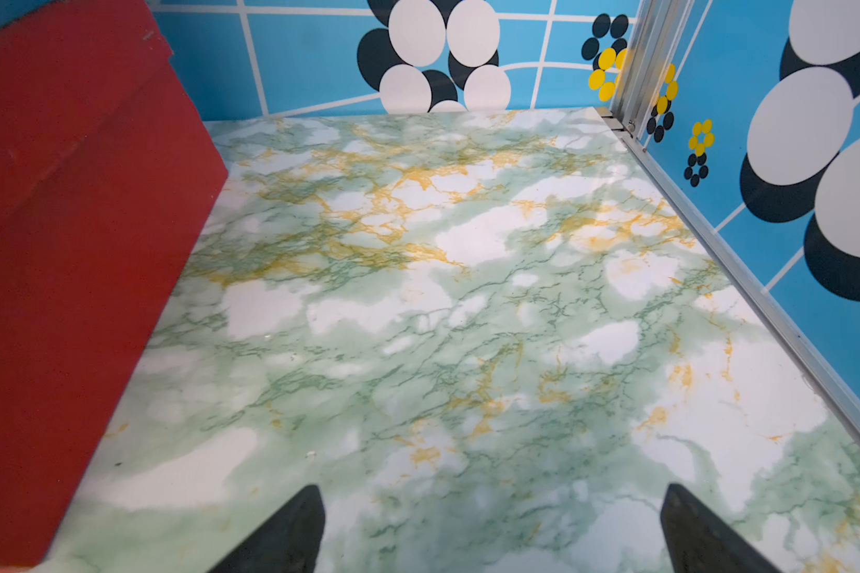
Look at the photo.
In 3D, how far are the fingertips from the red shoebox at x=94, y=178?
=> I'd put it at 8.5 inches.
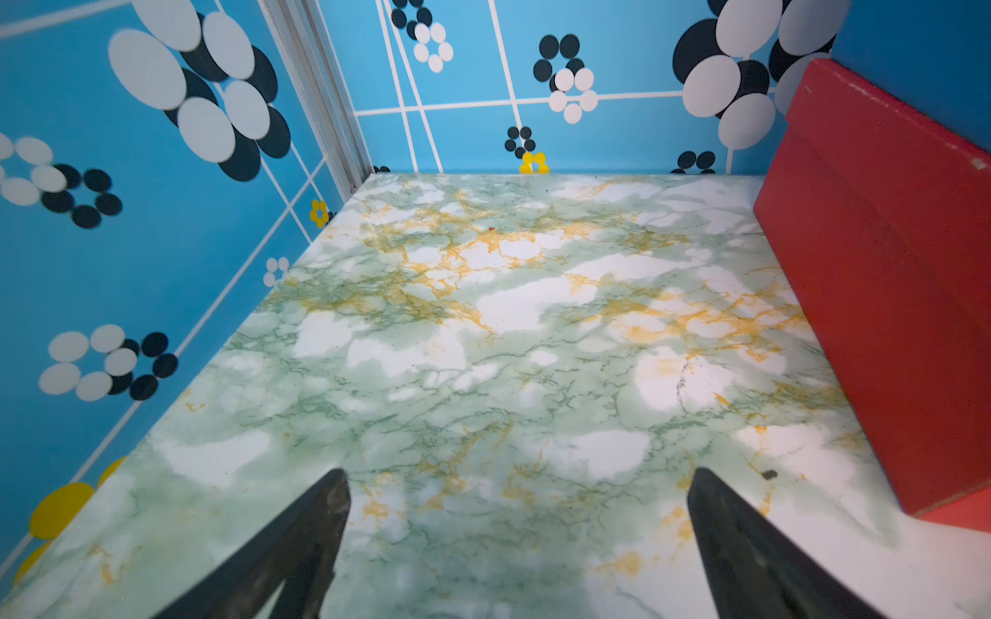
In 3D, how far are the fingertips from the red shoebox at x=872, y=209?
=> I'd put it at 9.2 inches.
